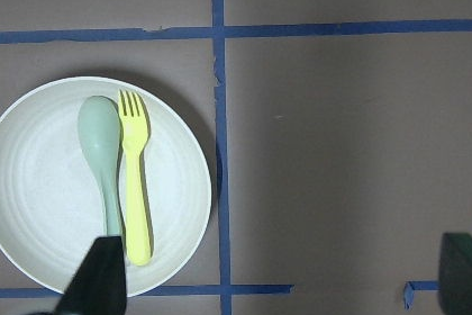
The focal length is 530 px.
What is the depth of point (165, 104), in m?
0.434
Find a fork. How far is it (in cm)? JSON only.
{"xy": [135, 125], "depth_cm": 44.5}
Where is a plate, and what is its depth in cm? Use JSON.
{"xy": [39, 198], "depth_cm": 47.3}
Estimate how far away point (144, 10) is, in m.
0.439
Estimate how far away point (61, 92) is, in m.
0.438
